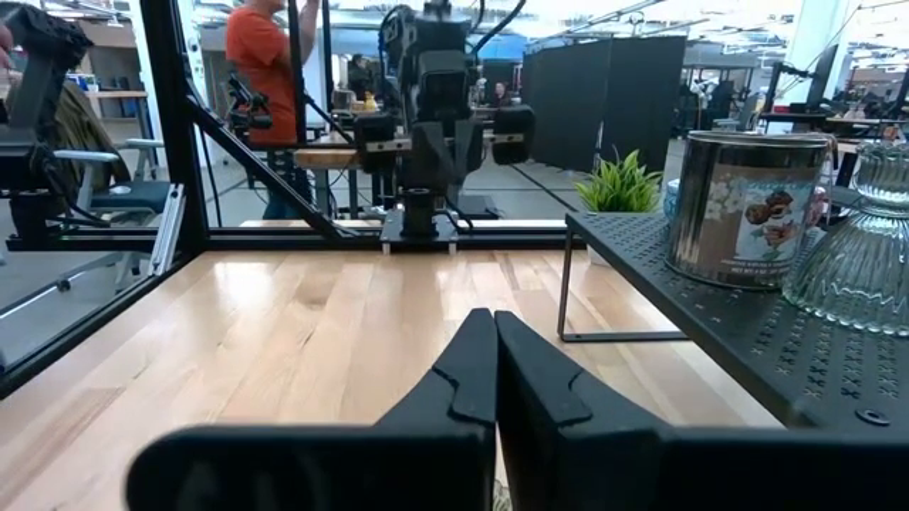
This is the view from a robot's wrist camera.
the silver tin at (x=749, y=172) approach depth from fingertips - 17 centimetres.
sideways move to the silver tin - Right 16 centimetres.
